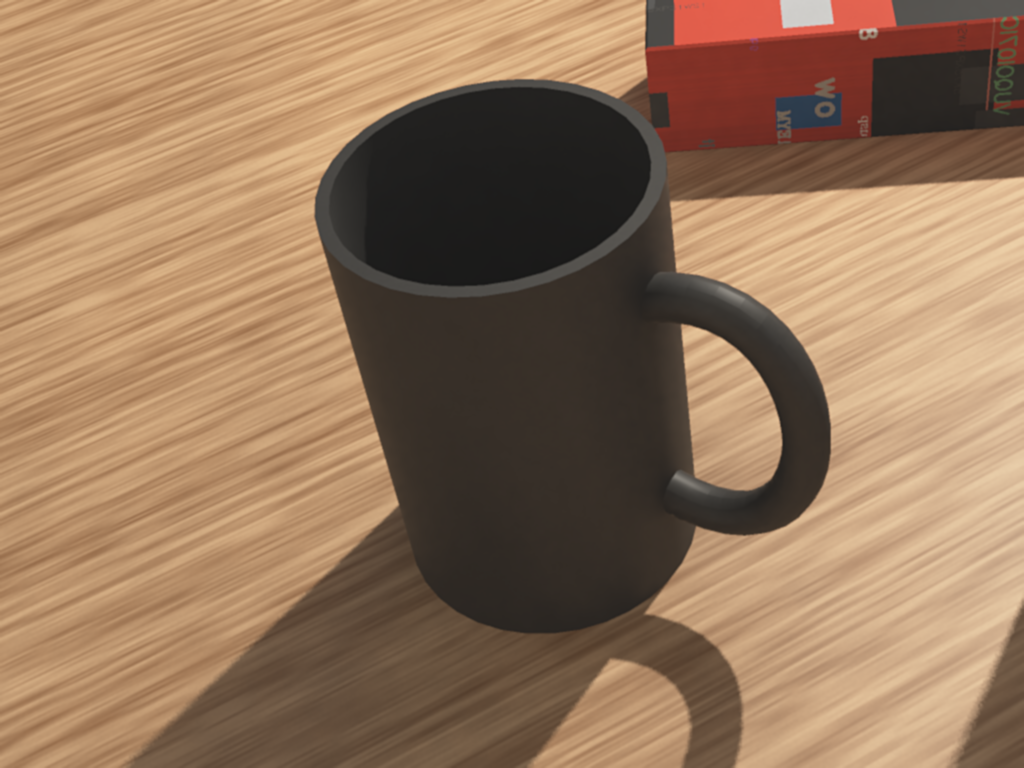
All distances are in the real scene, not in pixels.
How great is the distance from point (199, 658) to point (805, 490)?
148 mm

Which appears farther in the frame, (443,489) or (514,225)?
(514,225)

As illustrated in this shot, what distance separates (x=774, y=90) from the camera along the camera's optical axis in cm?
45.3

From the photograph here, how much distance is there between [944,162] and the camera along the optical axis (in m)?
0.45

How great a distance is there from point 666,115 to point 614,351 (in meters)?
0.18

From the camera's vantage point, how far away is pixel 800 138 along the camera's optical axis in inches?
18.30

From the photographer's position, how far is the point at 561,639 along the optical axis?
1.136 feet

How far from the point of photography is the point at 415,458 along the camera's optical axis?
1.048ft

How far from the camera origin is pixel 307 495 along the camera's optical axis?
0.39 metres

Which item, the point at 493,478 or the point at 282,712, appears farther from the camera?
the point at 282,712

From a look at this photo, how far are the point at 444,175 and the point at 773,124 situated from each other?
0.16m

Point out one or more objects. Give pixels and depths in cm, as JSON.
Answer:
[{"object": "mug", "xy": [548, 365], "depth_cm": 29.1}]

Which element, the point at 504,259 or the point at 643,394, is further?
the point at 504,259

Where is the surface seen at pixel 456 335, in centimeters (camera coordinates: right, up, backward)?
(-1.0, 0.9, -28.5)

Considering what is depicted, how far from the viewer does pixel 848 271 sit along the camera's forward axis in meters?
0.42

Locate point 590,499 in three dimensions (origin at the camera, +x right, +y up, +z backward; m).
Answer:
(0.016, -0.024, -0.319)

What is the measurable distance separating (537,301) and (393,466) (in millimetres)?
71

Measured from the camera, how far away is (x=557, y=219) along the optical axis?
1.141 ft
